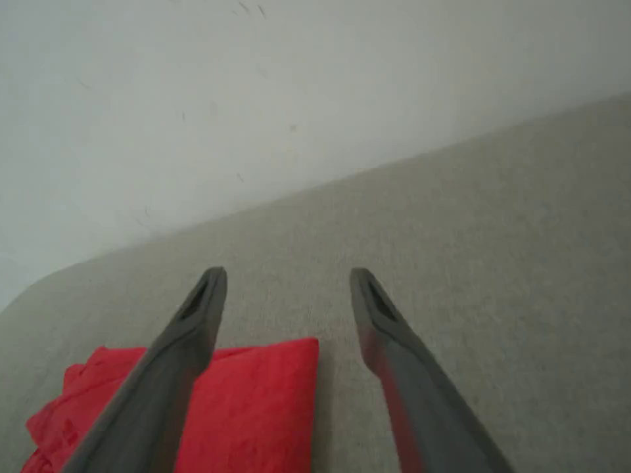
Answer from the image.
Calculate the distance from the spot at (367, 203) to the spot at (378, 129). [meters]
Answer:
0.202m
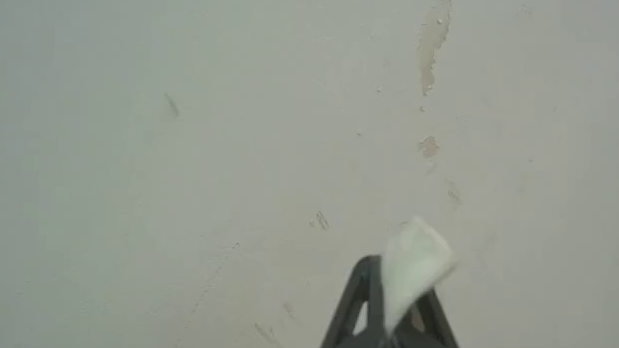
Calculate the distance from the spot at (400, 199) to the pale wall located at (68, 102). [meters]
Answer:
0.217m
